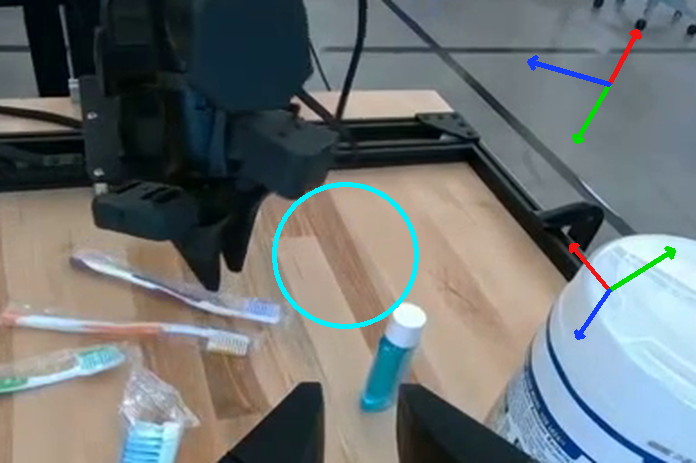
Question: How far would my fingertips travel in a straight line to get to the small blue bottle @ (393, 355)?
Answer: 28.4 cm

